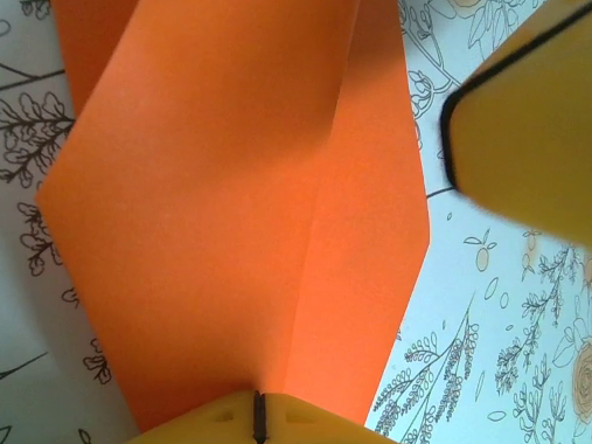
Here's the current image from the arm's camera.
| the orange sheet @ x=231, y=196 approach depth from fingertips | 10 mm |
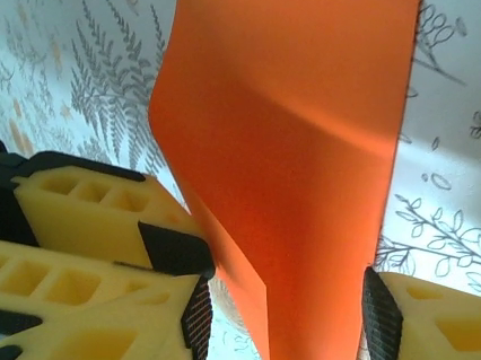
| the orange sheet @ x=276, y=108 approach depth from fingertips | 59 mm |
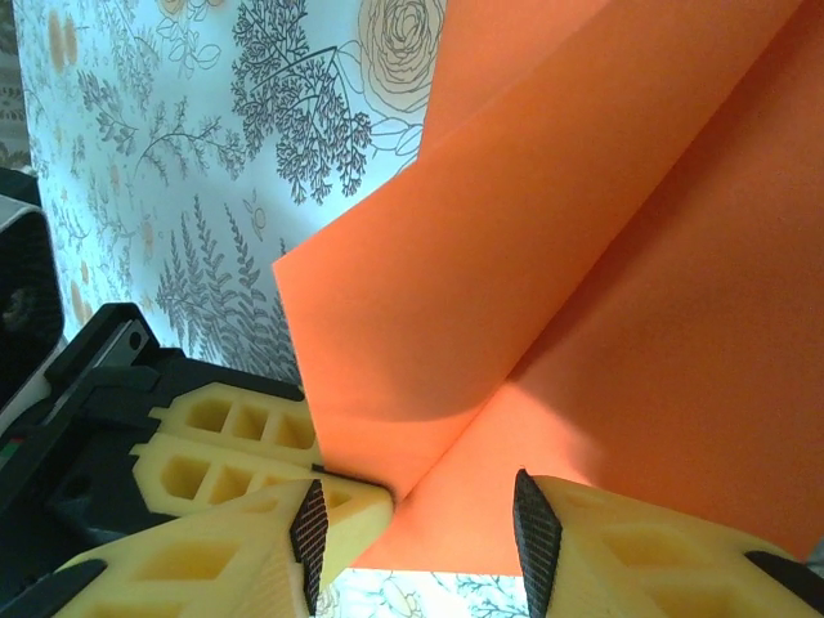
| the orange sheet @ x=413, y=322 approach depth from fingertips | 14 mm |
